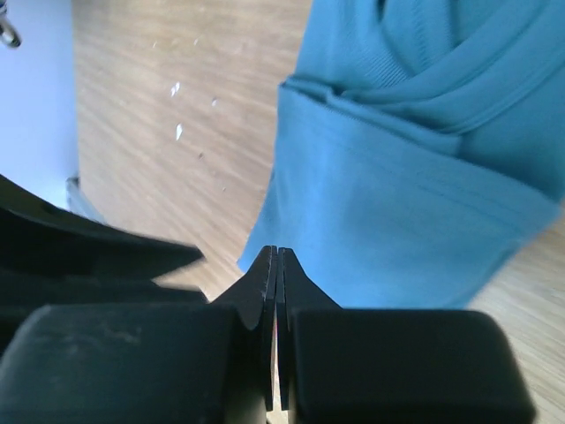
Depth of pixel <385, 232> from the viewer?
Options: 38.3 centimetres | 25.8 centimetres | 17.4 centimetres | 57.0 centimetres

17.4 centimetres

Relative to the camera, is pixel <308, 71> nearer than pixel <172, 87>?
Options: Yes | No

Yes

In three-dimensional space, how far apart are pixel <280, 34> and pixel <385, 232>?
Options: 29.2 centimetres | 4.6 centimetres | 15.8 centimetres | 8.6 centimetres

15.8 centimetres

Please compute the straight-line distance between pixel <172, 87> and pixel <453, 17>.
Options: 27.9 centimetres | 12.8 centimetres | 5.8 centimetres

27.9 centimetres

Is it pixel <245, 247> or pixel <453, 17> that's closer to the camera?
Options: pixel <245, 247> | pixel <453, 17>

pixel <453, 17>

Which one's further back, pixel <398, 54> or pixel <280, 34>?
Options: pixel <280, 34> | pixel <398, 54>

pixel <280, 34>

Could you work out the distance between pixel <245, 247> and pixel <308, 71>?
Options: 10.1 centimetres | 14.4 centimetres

14.4 centimetres

